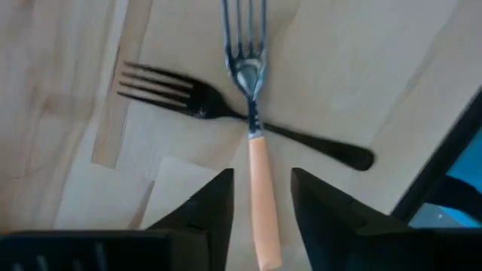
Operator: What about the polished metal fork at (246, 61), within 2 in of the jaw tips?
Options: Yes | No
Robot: No
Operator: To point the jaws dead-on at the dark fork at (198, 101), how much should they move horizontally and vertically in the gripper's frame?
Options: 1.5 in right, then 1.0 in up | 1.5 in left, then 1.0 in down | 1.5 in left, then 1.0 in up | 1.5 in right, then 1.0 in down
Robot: 1.5 in left, then 1.0 in up
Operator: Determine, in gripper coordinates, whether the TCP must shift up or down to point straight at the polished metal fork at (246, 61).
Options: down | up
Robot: up
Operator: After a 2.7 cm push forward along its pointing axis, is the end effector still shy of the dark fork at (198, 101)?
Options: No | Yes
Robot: Yes
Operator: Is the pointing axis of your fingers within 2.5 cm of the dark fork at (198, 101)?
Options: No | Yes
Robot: No
